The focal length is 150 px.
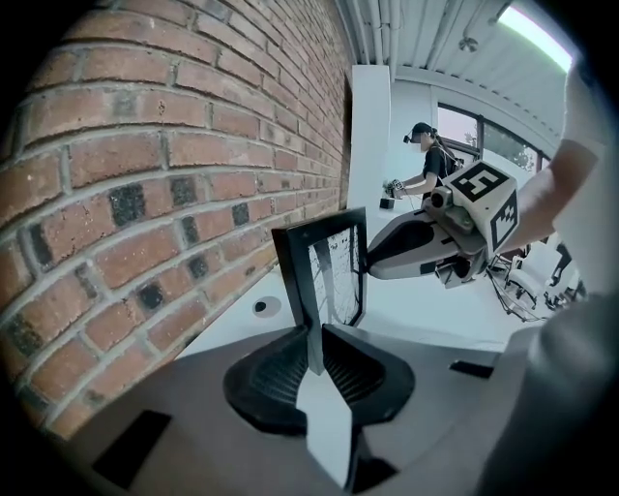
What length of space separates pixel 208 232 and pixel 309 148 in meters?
0.473

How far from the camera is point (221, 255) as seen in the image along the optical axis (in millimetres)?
240

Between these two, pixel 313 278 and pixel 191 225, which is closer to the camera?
pixel 313 278

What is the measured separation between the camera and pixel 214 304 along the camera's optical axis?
0.762ft

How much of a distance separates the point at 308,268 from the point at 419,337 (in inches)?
10.46

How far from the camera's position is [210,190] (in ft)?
0.639

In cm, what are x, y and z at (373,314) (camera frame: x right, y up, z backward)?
(12.3, -12.8, -26.3)

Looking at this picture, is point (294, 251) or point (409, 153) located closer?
point (294, 251)

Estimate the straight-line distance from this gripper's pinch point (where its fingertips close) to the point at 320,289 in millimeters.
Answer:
22

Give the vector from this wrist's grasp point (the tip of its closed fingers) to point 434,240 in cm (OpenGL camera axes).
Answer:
(12.7, 6.3, -2.2)

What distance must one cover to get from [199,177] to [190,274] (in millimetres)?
147

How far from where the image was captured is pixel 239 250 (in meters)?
0.279

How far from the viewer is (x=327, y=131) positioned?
607mm

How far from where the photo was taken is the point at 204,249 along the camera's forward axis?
0.674 ft

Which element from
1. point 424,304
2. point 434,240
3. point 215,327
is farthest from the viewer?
point 424,304

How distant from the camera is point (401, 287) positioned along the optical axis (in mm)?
334

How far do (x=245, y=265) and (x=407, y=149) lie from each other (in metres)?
2.468

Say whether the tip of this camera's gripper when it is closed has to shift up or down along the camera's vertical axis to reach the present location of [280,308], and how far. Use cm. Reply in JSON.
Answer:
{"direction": "down", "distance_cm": 6.3}

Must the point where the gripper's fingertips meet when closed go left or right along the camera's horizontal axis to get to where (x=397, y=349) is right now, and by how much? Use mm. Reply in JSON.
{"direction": "right", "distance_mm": 35}

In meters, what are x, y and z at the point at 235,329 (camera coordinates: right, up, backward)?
(-0.134, -0.141, -0.223)

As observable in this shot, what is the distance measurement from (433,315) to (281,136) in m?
0.560

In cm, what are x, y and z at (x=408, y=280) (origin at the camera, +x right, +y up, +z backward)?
(27.0, -8.5, -35.9)

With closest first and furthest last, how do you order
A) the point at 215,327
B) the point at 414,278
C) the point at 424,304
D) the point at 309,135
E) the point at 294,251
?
1. the point at 294,251
2. the point at 215,327
3. the point at 424,304
4. the point at 414,278
5. the point at 309,135

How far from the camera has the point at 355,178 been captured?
970mm

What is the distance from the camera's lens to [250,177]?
0.265m

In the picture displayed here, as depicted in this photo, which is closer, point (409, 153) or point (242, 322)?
point (242, 322)

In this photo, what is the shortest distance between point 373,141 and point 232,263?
1108mm
